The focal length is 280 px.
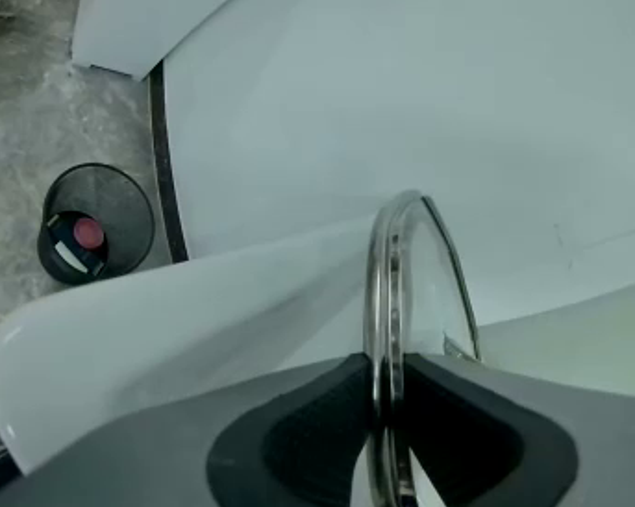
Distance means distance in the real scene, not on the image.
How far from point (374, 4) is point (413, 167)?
0.390 metres

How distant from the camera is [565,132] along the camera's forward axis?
0.331m

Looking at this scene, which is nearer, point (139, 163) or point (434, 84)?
point (434, 84)

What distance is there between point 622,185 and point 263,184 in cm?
74.4

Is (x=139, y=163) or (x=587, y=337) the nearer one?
(x=587, y=337)

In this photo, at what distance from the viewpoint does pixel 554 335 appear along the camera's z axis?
1.697ft

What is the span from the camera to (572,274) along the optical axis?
362 mm

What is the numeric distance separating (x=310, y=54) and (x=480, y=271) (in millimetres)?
600

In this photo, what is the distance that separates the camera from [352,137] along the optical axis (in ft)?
1.753

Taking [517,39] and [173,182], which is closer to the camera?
[517,39]

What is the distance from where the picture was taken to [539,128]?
354 mm

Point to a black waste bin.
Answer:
(93,224)

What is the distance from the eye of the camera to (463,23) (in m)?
0.382

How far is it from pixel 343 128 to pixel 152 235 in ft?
1.664

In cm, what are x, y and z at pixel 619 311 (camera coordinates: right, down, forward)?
(70.3, 16.9, 43.2)

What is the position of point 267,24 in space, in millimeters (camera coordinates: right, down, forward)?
(-160, -595, 610)

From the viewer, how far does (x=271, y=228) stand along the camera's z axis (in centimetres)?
66.6

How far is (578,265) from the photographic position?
35.5 centimetres
